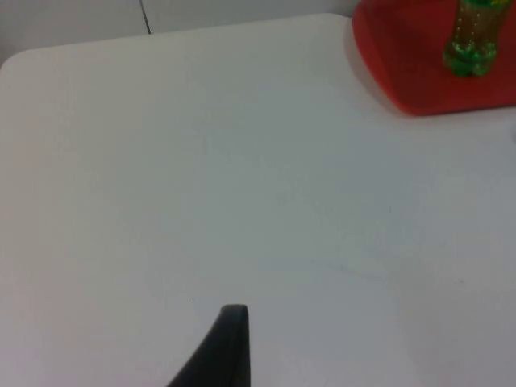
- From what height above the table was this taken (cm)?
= 39.4
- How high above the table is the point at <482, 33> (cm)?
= 6.6
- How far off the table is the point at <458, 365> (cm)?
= 0.0
